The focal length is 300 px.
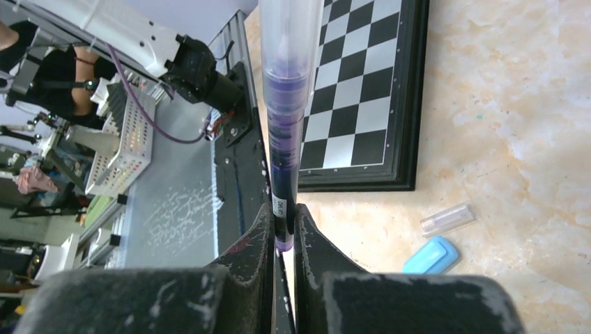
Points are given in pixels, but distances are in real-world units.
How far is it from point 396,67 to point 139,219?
663 millimetres

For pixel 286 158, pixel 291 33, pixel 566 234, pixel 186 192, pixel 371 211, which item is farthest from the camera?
pixel 186 192

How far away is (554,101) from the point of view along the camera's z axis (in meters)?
0.233

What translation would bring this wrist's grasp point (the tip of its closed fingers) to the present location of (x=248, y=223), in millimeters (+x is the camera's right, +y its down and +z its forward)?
(-64, 57, 285)

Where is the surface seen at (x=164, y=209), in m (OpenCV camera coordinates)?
(-0.278, 0.086, 0.634)

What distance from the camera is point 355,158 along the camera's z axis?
0.300 m

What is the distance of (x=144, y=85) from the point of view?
0.992m

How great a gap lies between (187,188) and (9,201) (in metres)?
3.251

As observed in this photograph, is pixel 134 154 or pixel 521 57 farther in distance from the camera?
pixel 134 154

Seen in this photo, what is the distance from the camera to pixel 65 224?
3.287 metres

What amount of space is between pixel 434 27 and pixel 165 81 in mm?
395

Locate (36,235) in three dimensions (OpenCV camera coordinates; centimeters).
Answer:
(-271.2, 69.6, 311.5)

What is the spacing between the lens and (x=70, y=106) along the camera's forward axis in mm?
1449

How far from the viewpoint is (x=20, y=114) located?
2.354 metres

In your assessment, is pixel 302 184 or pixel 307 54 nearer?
pixel 307 54

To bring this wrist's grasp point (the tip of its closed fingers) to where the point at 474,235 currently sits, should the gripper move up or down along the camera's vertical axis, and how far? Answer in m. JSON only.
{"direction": "down", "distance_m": 0.033}

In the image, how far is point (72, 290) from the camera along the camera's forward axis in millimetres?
33

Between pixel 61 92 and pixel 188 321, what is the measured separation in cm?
180.2

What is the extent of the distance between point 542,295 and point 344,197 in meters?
0.186

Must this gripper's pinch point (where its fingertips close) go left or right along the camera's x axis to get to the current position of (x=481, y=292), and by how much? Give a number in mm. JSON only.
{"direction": "right", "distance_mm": 25}

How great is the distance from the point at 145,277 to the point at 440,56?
1.167 ft

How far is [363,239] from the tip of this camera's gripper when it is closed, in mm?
180

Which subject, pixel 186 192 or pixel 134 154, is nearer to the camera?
pixel 186 192

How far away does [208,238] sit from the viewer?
485 millimetres

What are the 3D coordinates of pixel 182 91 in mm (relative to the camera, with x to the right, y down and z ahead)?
(-187, -129, 497)

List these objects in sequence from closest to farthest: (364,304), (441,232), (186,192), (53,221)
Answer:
1. (364,304)
2. (441,232)
3. (186,192)
4. (53,221)

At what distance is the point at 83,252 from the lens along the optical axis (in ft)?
2.866
